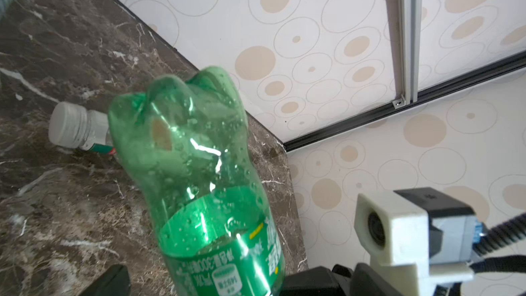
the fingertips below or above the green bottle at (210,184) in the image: below
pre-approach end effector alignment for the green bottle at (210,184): left 0.01 meters / up 0.03 meters
